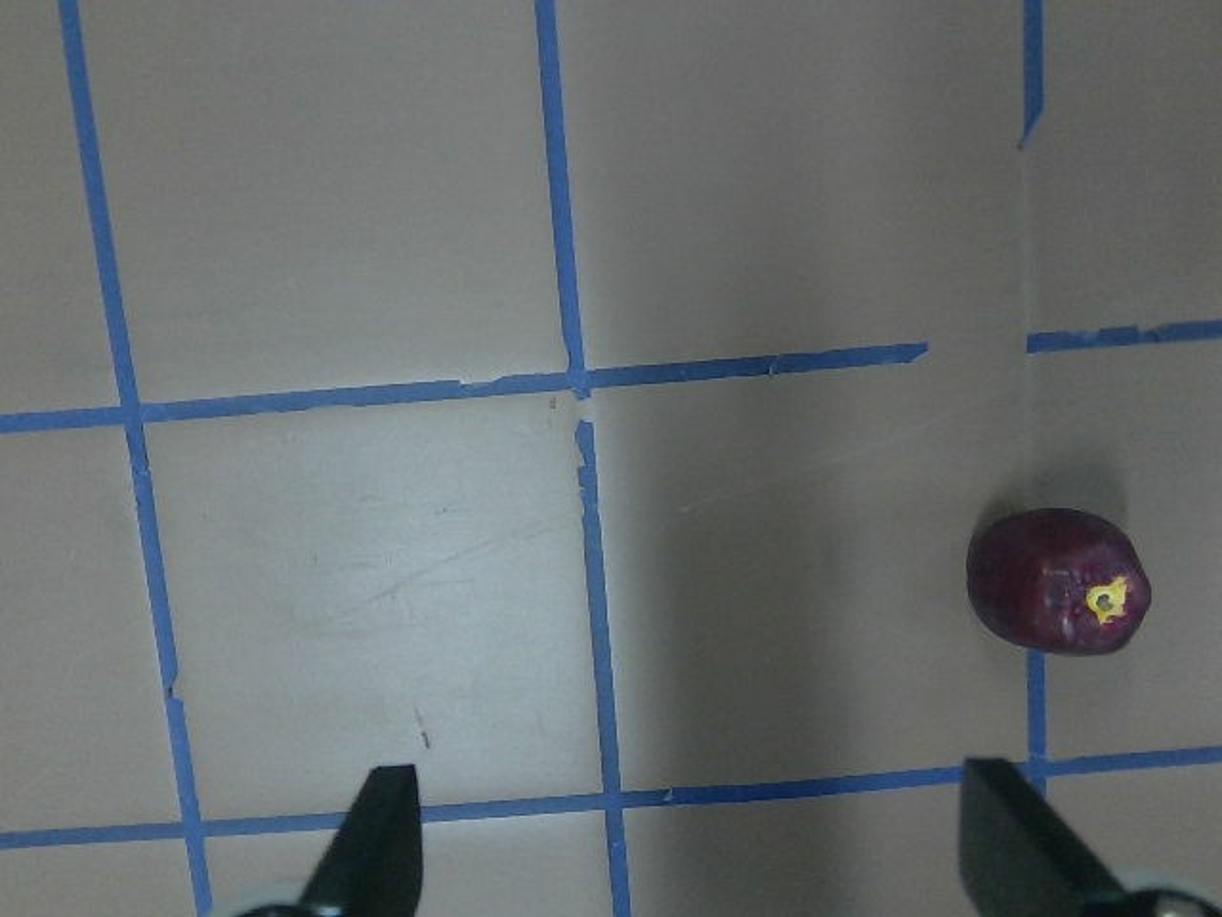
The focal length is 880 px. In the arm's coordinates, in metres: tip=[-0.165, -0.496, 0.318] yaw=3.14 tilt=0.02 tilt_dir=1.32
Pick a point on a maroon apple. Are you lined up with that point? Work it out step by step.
Maroon apple: pixel (1058, 583)
Where the gripper would land: (642, 492)
Error right in the image ≈ 0.195 m
Error up in the image ≈ -0.035 m
Image right, in the arm's axes = (cos(yaw), sin(yaw)) = (cos(3.14), sin(3.14)) = (-1.000, 0.002)
Image up, in the arm's axes = (-sin(yaw), cos(yaw)) = (-0.002, -1.000)
Move = error right × image right + error up × image up = 0.195 × (-1.000, 0.002) + (-0.035) × (-0.002, -1.000) = (-0.195, 0.035) m
Goal = tip + move = (-0.165, -0.496) + (-0.195, 0.035) = (-0.360, -0.461) m
Length of the move = √((-0.195)² + 0.035²) = 0.198 m
Lined up (within 0.02 m)? 0.198 ≥ 0.02, so no
